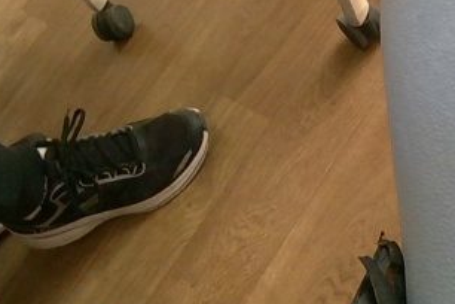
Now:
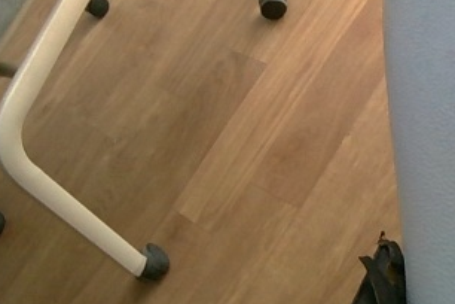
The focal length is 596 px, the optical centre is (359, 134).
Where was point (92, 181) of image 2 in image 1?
hidden
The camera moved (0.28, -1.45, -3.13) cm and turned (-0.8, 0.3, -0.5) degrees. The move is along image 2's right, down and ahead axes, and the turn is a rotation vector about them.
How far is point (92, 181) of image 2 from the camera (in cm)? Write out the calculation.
In image 1: hidden, so can't triangulate
Estimated depth ≈ 104.2 cm
